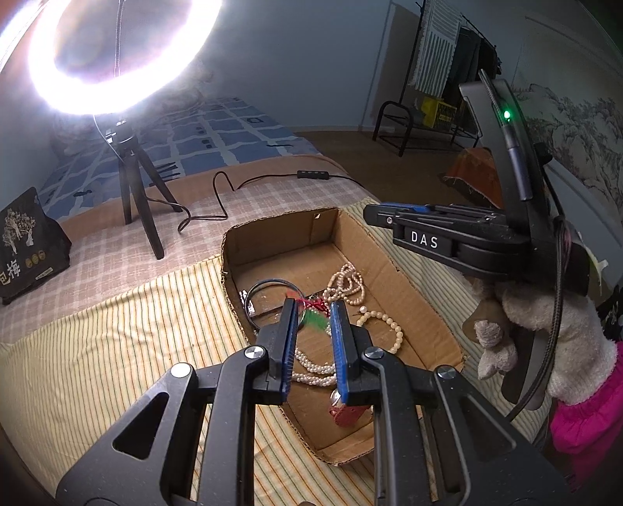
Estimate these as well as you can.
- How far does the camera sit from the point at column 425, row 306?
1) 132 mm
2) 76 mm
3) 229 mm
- 3
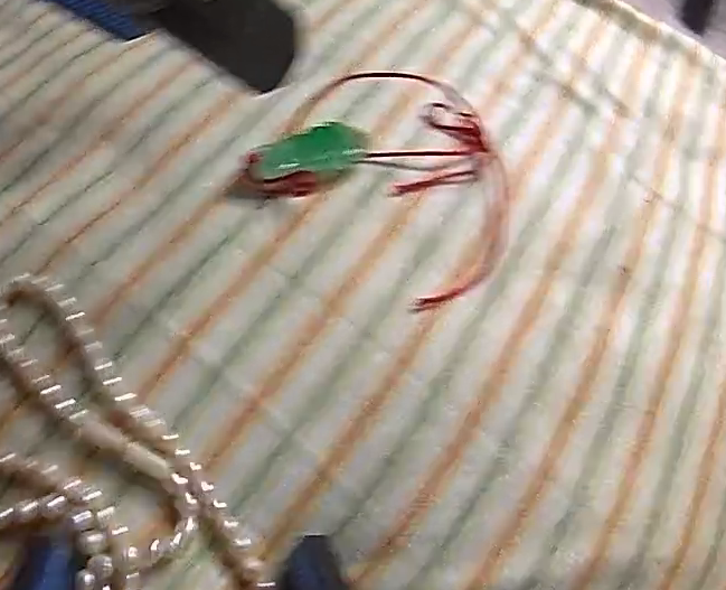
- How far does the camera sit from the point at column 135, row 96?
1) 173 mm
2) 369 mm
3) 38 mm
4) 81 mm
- 1
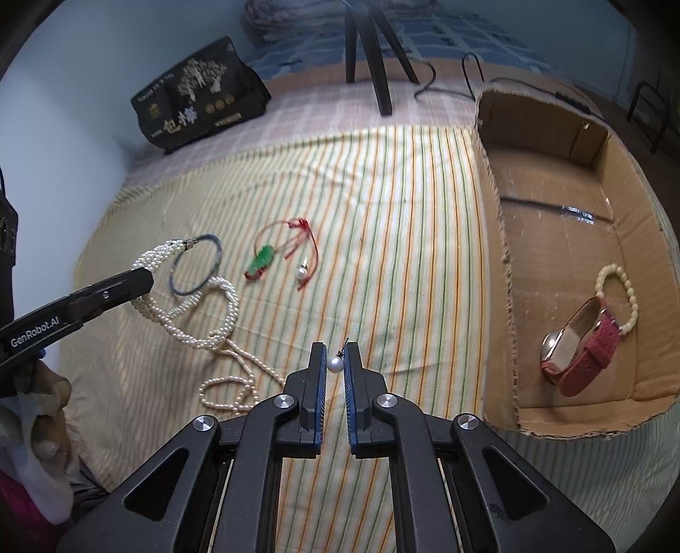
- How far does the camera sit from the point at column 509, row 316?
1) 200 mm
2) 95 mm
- 2
